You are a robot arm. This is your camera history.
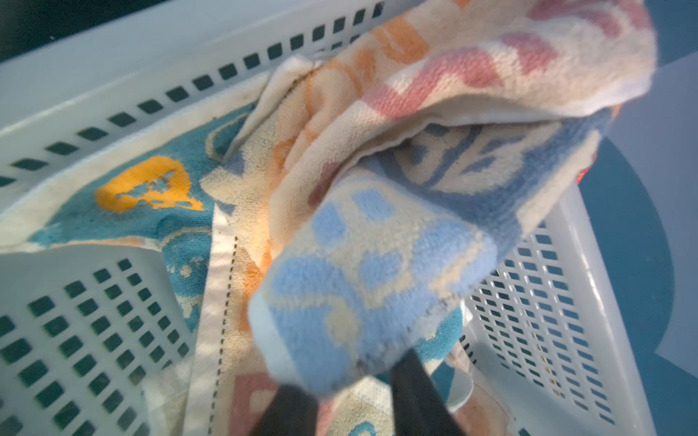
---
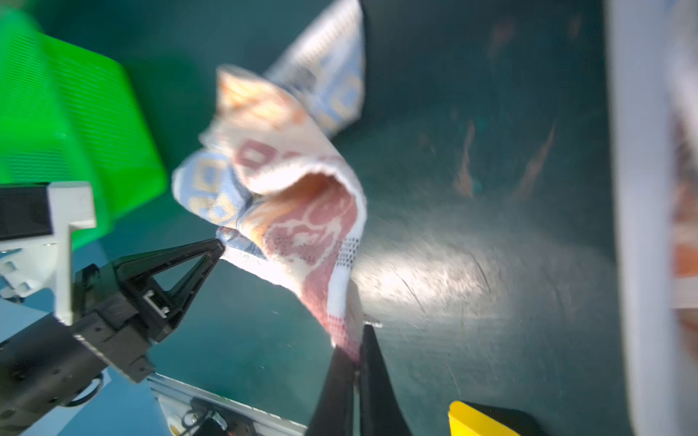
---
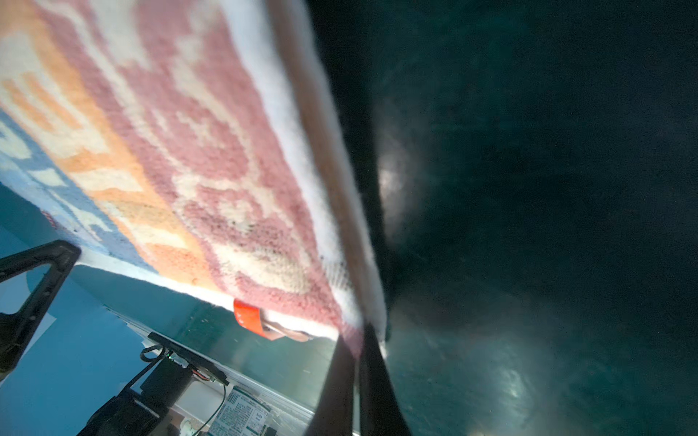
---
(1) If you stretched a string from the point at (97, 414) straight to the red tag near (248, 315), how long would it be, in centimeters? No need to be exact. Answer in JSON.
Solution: {"result_cm": 46}
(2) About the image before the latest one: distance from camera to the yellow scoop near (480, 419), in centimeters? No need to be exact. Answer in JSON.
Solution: {"result_cm": 25}
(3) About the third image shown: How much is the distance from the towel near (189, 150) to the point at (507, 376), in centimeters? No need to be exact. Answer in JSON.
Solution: {"result_cm": 12}
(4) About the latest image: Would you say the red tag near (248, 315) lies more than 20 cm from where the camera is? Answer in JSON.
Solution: {"result": false}
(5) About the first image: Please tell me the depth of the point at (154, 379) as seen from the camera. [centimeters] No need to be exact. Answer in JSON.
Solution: {"result_cm": 13}
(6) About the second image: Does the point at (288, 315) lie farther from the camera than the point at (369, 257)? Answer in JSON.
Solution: {"result": true}
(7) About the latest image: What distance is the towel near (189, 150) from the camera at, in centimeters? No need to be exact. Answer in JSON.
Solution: {"result_cm": 6}
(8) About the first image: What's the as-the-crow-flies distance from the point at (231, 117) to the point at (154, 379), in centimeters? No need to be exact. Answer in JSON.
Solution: {"result_cm": 14}
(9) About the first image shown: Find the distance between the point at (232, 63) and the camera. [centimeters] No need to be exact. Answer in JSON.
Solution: {"result_cm": 10}
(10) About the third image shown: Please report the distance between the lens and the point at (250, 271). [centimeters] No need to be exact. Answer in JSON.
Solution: {"result_cm": 10}
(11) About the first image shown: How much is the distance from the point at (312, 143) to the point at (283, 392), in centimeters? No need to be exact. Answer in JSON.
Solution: {"result_cm": 8}
